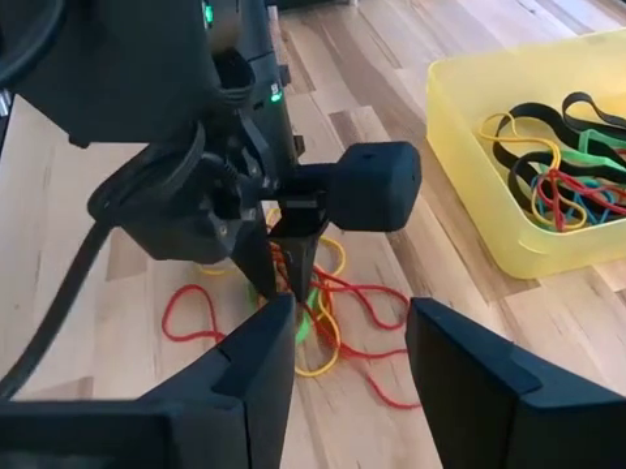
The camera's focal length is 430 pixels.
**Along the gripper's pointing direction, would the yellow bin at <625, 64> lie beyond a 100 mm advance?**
Yes.

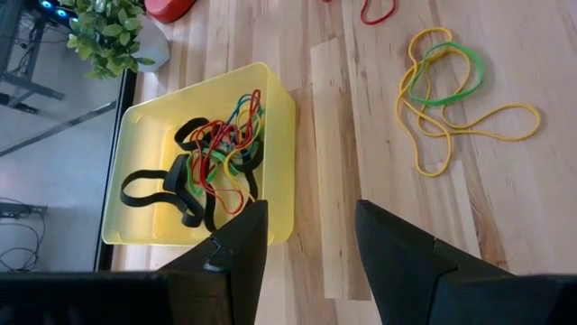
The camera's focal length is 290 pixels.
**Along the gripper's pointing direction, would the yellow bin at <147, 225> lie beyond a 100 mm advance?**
Yes.

